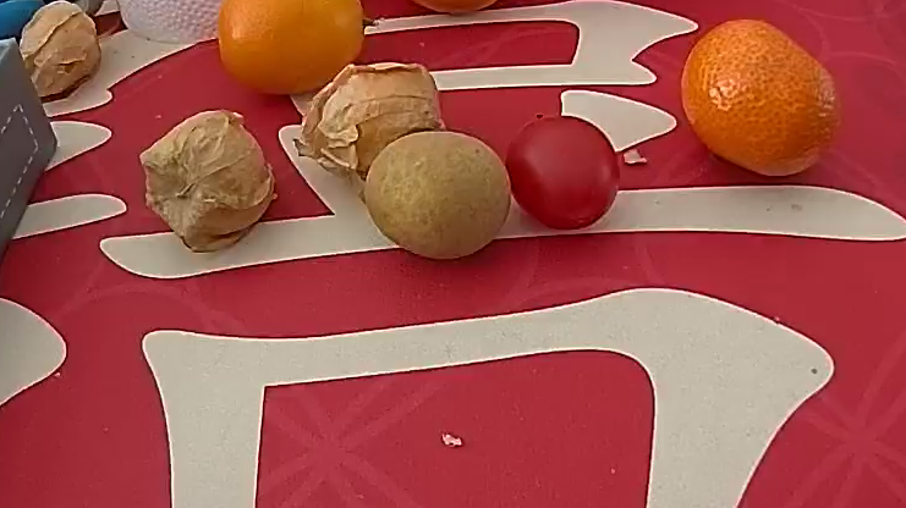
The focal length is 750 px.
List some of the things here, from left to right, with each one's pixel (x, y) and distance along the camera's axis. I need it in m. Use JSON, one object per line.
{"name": "dried husk physalis", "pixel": [59, 48], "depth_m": 0.177}
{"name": "dried husk physalis", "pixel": [208, 177], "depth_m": 0.137}
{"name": "dried husk physalis", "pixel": [363, 109], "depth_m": 0.144}
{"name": "red cherry tomato", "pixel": [564, 171], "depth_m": 0.142}

